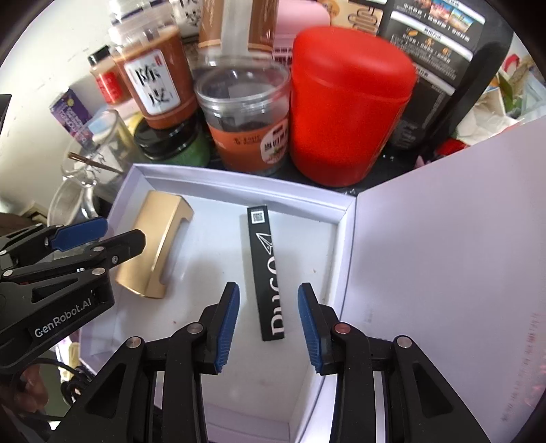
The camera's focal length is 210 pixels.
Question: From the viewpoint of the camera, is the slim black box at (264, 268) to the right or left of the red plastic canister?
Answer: left

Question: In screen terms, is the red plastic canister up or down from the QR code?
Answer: up

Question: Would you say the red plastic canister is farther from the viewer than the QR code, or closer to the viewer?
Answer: closer

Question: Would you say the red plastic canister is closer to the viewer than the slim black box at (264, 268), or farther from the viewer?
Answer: closer

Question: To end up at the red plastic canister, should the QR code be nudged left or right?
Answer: right

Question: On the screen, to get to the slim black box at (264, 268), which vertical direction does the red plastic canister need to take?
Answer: down

